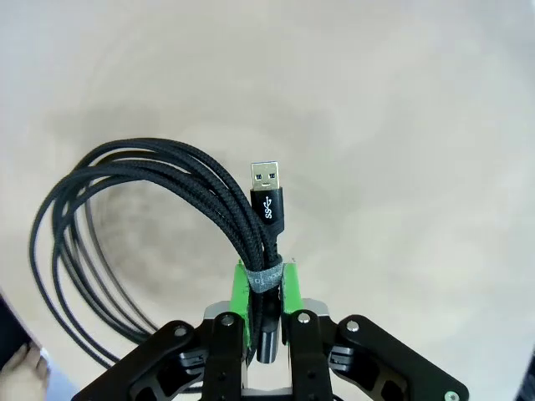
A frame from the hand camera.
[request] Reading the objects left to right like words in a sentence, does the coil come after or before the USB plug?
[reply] before
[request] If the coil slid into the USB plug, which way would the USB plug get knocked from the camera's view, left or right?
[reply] right
